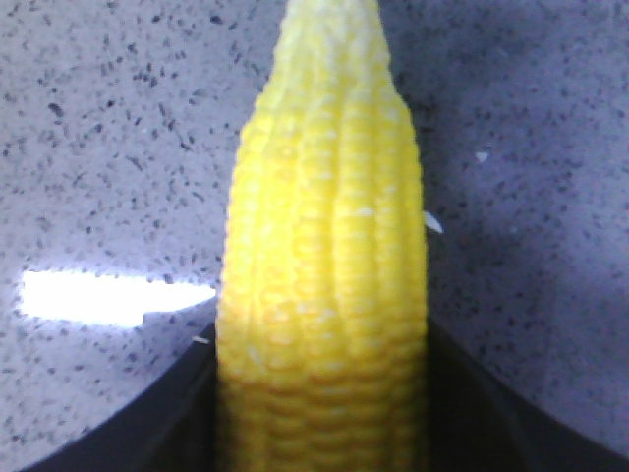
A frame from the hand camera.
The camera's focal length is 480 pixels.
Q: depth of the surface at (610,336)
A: 13.7 cm, roughly.
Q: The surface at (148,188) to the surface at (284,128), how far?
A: That's roughly 5.6 cm.
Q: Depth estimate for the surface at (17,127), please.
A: Roughly 13.3 cm.
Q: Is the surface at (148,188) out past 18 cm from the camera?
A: no
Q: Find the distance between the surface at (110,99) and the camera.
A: The camera is 13.3 cm from the surface at (110,99).
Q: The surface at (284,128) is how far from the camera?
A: Depth: 9.5 cm.
